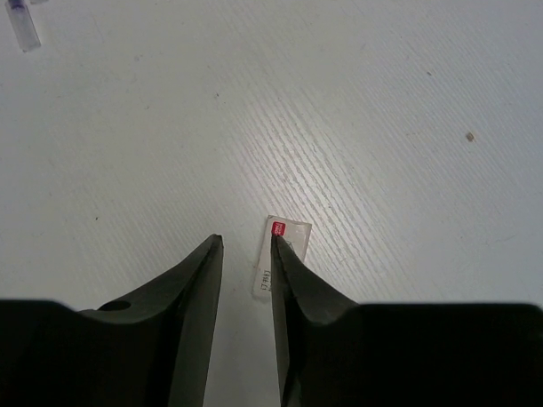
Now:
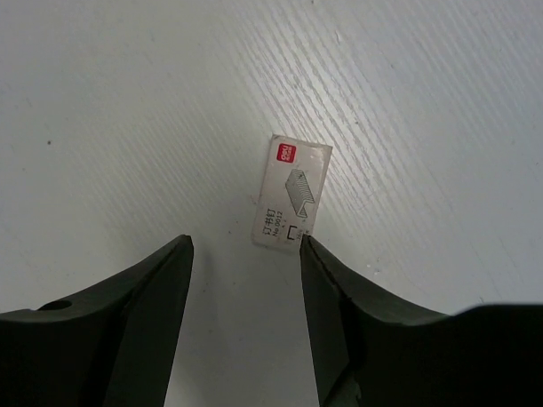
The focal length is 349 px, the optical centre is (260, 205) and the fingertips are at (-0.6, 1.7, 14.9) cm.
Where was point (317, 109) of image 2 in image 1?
[300, 197]
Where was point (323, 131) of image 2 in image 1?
[305, 213]
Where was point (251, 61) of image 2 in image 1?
[252, 163]
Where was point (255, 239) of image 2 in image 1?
[254, 294]
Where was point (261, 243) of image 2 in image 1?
[259, 296]
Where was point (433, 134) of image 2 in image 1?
[386, 215]
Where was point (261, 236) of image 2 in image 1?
[259, 291]
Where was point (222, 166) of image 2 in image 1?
[229, 238]
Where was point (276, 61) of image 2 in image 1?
[271, 163]
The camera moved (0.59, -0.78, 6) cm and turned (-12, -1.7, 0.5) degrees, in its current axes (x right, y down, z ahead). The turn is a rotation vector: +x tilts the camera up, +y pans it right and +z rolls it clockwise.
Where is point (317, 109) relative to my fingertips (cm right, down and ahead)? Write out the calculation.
In image 1: (300, 197)
Lens distortion: small
With the camera's turn undone = (300, 197) rotated by (12, 1.7, -0.5) degrees = (311, 122)
Parallax in y = 122 - 109 = 13 px
Pixels from centre = 122 - 205 = -83 px
Depth = (focal length * move down - pixels from centre * move ahead) / parallax = (349 * (-0.78) - (-83) * 6) / 13 = (-272.22 - (-498)) / 13 = 225.78 / 13 = 17.4 cm
Right of the camera = (x - centre x) * depth / focal length = (317 - 260) * 17.4 / 349 = 2.8 cm
Down from the camera = (y - centre y) * depth / focal length = (109 - 205) * 17.4 / 349 = -4.8 cm
Offset = (right, down, depth) - fingertips = (2.8, -4.8, 17.4) - (-0.6, 1.7, 14.9) = (3.4, -6.5, 2.5) cm
Between the fingers? no
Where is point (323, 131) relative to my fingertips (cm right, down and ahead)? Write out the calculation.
In image 1: (305, 213)
Lens distortion: small
With the camera's turn undone = (305, 213) rotated by (12, 1.7, -0.5) degrees = (316, 139)
Parallax in y = 139 - 131 = 8 px, too small to triangulate
Depth by eye ~ 18.2 cm
Right of the camera = (x - centre x) * depth / focal length = (323 - 260) * 18.2 / 349 = 3.3 cm
Down from the camera = (y - centre y) * depth / focal length = (131 - 205) * 18.2 / 349 = -3.9 cm
Offset = (right, down, depth) - fingertips = (3.3, -3.9, 18.2) - (-0.6, 1.7, 14.9) = (3.9, -5.6, 3.3) cm
Between the fingers? no
